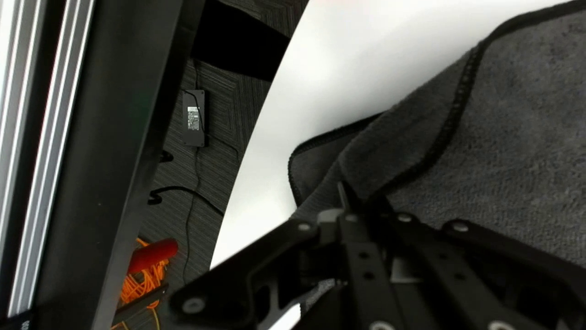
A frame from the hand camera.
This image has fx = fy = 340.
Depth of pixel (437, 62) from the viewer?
20.4 centimeters
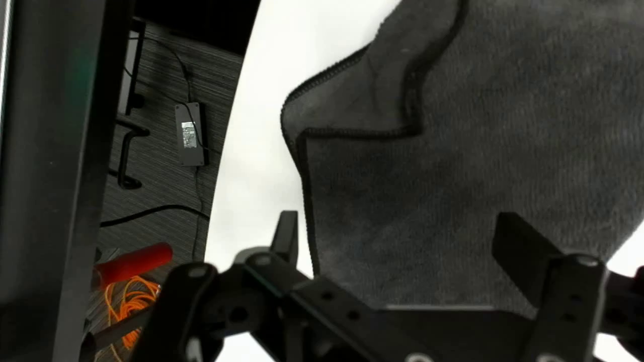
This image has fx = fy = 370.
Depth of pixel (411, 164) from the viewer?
20.9 centimeters
